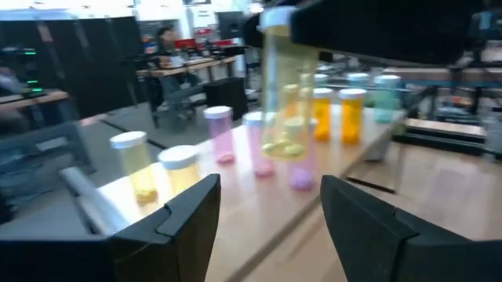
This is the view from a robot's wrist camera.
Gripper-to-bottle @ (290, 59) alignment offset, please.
Right 5 mm / up 52 mm

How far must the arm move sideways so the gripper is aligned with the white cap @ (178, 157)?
Left 61 mm

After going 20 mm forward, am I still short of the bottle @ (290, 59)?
Nope

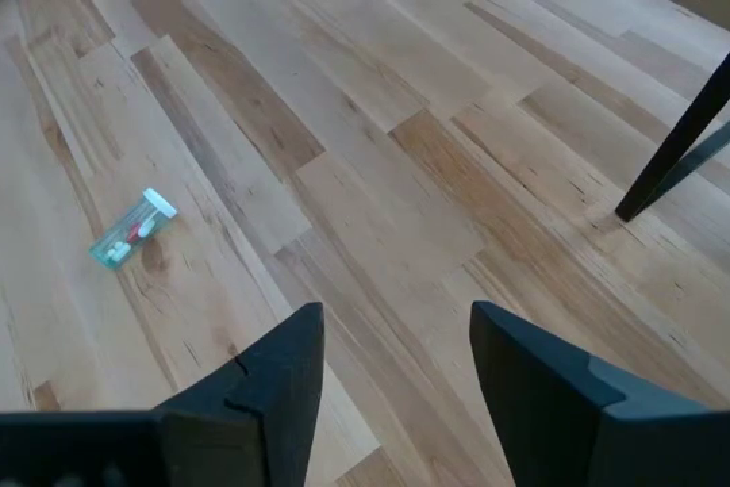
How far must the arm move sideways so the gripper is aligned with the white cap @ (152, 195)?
Left 167 mm

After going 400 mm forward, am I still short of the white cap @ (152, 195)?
Nope

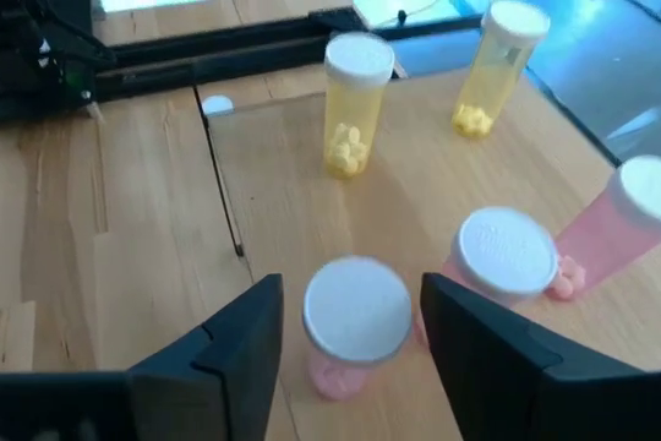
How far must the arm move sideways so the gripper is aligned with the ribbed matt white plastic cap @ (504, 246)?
Right 38 mm

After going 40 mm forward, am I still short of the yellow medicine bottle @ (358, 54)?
Yep

